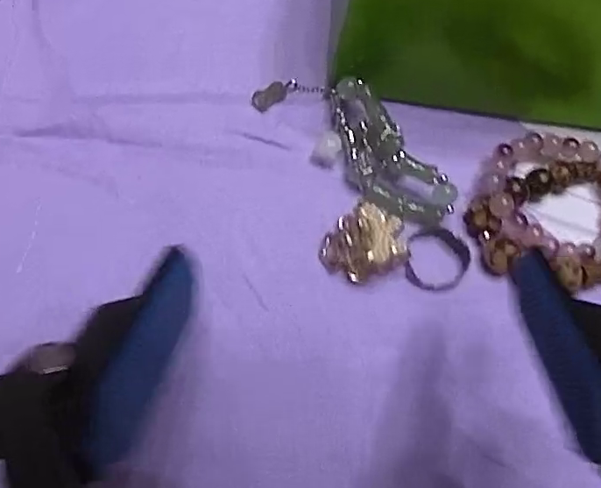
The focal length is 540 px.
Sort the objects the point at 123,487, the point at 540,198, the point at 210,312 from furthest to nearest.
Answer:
1. the point at 540,198
2. the point at 210,312
3. the point at 123,487

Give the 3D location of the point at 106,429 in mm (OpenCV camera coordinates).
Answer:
(-30, 30, 76)

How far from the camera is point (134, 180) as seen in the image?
0.534 feet

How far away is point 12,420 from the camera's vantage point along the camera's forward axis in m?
0.067

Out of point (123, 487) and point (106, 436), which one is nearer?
point (106, 436)

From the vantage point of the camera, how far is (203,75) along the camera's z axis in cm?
18.2

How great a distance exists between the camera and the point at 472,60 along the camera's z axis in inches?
6.47

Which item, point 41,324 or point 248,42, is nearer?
point 41,324

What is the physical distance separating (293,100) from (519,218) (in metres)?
0.087

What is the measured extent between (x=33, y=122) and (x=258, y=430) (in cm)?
12.2

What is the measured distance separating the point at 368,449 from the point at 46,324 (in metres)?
0.094

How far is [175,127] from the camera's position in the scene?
17.2cm

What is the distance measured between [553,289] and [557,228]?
0.283 ft

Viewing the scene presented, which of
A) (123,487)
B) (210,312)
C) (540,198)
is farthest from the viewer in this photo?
(540,198)

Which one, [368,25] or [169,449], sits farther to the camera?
[368,25]

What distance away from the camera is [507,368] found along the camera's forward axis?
0.152 metres

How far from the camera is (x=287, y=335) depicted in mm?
150

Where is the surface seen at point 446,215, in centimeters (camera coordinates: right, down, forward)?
(4.7, -0.9, 17.1)

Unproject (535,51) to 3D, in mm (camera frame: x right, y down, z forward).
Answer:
(78, -61, 157)

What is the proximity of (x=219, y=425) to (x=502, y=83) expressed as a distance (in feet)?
0.471

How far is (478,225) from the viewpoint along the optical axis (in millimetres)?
166

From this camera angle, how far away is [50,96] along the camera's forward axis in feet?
0.558

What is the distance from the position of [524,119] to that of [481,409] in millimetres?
112
